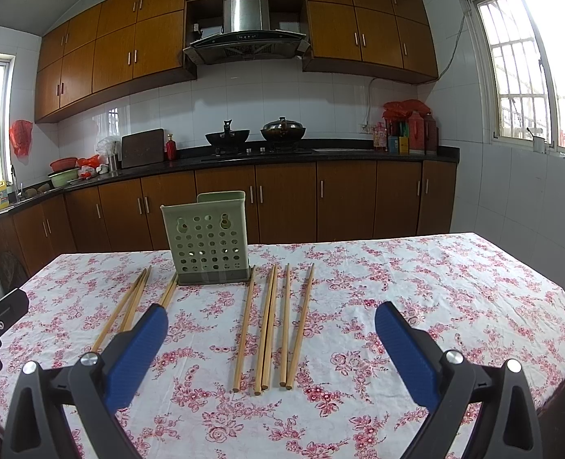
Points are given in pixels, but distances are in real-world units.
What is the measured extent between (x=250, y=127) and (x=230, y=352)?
6.335 ft

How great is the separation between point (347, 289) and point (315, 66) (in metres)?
1.878

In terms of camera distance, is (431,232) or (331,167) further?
(431,232)

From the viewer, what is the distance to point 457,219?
64.63 inches

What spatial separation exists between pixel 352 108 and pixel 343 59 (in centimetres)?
52.2

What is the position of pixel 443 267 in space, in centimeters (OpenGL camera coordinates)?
(32.4, -7.4, -42.4)

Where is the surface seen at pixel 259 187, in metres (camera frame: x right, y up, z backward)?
(-0.143, 0.259, -1.521)

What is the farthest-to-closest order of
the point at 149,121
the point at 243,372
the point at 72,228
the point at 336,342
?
the point at 149,121, the point at 72,228, the point at 336,342, the point at 243,372

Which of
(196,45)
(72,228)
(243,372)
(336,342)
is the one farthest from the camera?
(72,228)

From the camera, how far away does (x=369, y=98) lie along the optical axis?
1.904m

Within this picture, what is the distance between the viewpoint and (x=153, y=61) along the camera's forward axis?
1325 millimetres

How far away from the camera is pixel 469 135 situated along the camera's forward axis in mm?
1369

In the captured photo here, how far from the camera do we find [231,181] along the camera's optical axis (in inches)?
58.67

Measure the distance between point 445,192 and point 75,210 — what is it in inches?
112.10

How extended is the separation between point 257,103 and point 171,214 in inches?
71.27

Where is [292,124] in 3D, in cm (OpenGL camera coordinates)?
(6.9, 71.5, -160.4)

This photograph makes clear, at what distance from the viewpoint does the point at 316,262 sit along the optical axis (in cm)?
47.6

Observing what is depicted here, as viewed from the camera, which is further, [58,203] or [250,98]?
[250,98]

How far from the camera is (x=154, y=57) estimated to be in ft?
4.310

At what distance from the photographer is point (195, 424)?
16.7 cm

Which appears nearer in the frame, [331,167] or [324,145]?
[331,167]

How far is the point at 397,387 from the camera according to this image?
0.199 metres

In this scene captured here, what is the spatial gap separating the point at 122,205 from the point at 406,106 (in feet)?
7.713
